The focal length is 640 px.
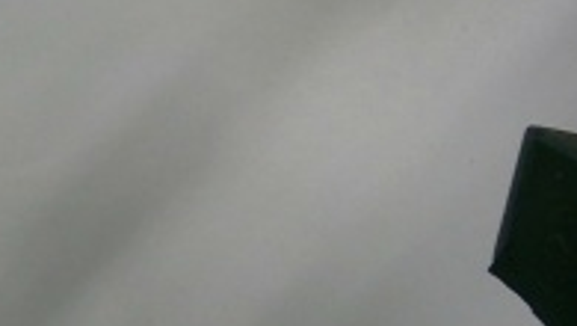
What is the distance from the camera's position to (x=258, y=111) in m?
0.184

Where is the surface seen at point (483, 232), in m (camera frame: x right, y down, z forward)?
(0.056, 0.021, 0.207)

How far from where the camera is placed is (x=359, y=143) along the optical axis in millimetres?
193

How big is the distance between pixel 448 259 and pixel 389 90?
0.054 metres

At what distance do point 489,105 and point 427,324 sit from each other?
0.067 m

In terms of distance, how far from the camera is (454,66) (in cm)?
19.9

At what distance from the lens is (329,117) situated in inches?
7.47

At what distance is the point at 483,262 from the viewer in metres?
0.208

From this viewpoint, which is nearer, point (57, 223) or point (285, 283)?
point (57, 223)

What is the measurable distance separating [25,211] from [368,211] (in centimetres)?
9.9

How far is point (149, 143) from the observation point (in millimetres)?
176

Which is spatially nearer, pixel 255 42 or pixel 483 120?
pixel 255 42

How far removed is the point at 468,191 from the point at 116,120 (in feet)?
0.347

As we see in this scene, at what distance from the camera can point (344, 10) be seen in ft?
0.616

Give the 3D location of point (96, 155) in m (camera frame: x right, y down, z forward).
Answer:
(-0.053, -0.002, 0.172)

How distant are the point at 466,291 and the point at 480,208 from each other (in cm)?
2.5

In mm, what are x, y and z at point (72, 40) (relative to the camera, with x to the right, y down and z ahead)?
(-58, -33, 167)

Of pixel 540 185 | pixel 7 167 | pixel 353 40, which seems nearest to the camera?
pixel 540 185

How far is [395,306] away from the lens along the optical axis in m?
0.201

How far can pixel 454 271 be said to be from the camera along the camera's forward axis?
0.674 ft

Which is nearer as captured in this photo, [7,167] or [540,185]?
[540,185]

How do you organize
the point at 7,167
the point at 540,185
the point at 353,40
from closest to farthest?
1. the point at 540,185
2. the point at 7,167
3. the point at 353,40
